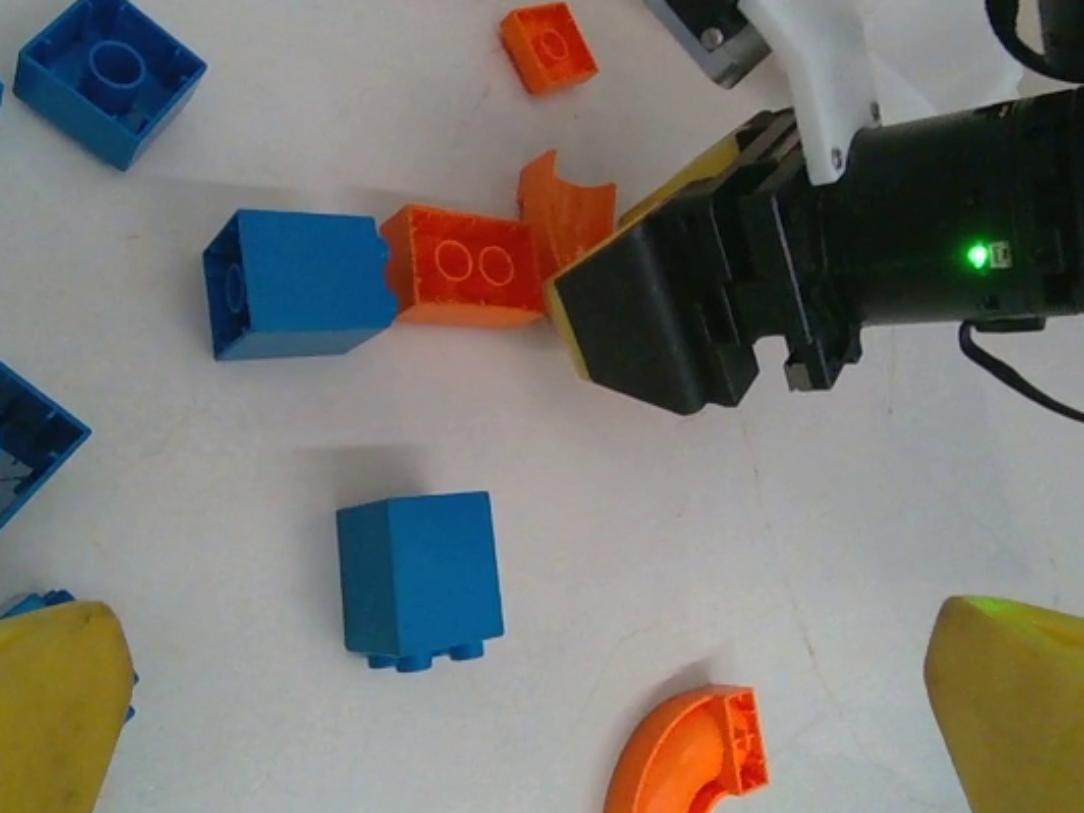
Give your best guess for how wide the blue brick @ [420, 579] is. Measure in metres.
0.043 metres.
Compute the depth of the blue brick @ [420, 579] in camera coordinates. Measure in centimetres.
20.1 centimetres.
